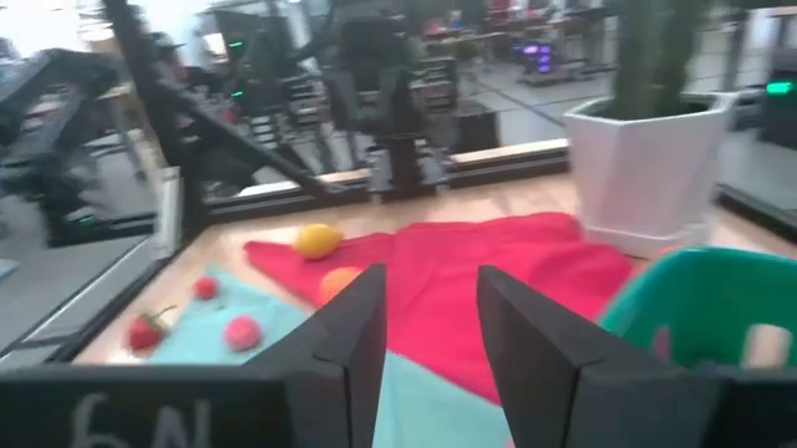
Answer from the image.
Q1. Is the lemon at (x=319, y=237) more than 1.3 inches wide, edge to edge?
A1. Yes

Q2. How far does the camera sit from the lemon at (x=319, y=237)? Tell me briefly.
A2. Close to 19.4 inches.

